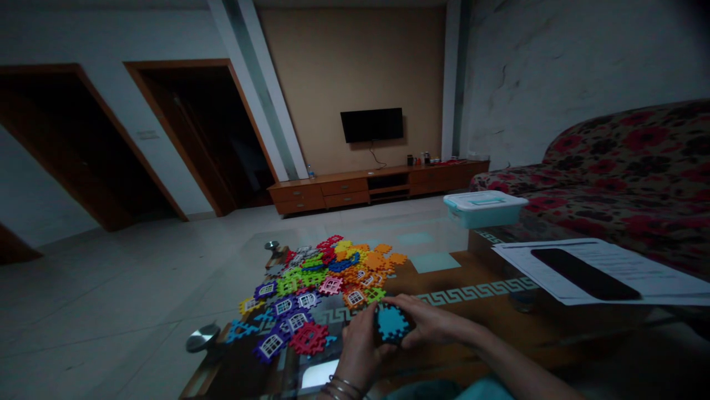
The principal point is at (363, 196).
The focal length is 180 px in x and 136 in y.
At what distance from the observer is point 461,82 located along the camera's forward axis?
205.7 cm

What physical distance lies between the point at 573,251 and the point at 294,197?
6.390 ft

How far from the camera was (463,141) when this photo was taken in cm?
248.3

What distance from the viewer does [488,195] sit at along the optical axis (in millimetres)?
720

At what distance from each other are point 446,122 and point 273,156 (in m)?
2.297

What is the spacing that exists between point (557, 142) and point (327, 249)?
6.384 ft

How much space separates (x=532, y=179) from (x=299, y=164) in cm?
219.1

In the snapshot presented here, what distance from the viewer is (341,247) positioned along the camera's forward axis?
623mm

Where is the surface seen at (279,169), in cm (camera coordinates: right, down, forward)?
(-100.4, -43.3, 209.5)

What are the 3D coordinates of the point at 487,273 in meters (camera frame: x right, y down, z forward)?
(0.552, 0.456, 0.785)

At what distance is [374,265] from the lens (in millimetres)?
503

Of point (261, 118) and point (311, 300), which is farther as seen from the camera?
point (261, 118)

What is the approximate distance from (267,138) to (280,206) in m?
0.995

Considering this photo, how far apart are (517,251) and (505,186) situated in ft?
2.541

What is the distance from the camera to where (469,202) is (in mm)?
668

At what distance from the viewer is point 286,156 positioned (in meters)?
2.080

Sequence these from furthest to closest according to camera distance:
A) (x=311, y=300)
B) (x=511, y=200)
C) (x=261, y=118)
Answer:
1. (x=261, y=118)
2. (x=511, y=200)
3. (x=311, y=300)

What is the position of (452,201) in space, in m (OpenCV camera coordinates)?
(0.352, 0.027, 0.700)

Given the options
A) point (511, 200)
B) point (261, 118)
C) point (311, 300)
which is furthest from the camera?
point (261, 118)

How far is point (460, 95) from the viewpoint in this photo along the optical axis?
2.145m

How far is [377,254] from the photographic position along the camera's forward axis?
56.2 centimetres

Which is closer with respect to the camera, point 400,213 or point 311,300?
point 311,300
